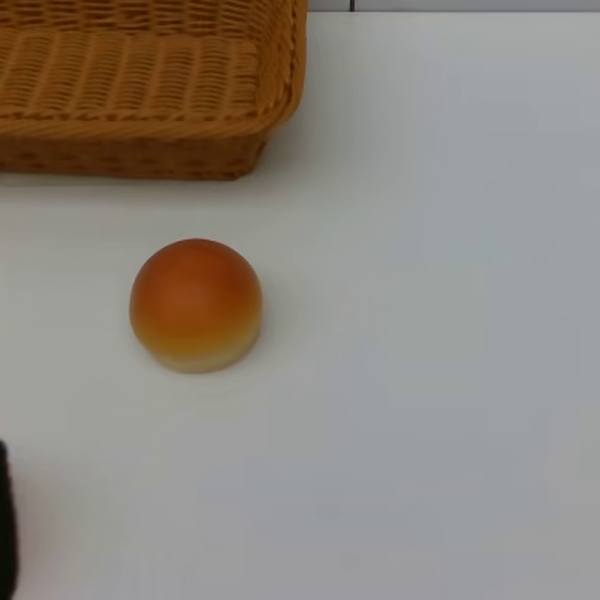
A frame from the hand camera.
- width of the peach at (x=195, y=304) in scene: 6 cm
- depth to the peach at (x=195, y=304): 40 cm
